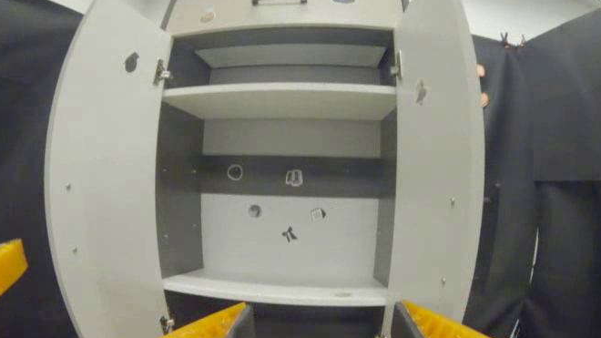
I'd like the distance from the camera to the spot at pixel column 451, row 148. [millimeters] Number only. 289
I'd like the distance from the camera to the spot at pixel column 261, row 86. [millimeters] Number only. 538
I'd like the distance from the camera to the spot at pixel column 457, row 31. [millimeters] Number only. 253
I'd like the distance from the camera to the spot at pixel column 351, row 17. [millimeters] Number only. 507
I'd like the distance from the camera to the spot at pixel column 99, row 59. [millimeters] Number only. 333
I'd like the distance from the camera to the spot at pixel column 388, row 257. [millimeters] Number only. 596
